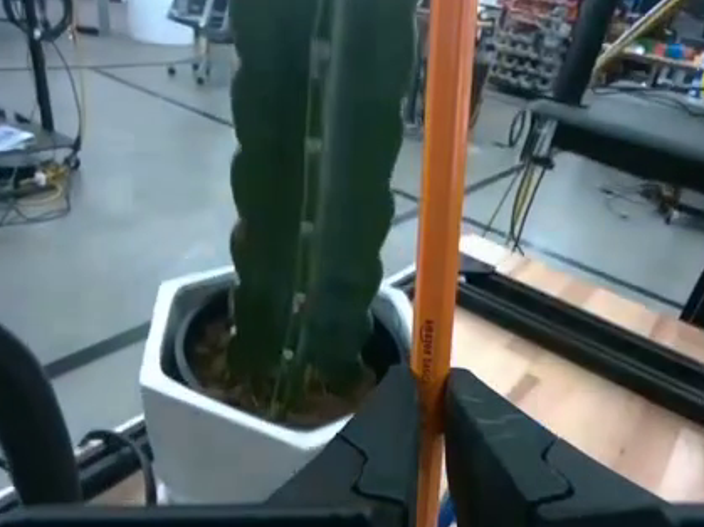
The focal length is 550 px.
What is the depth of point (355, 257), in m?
0.233
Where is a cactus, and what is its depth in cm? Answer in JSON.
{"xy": [321, 39], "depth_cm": 17.9}
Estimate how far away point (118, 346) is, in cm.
156.3
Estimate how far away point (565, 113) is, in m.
0.850
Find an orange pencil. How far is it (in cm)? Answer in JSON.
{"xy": [452, 17], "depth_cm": 8.6}
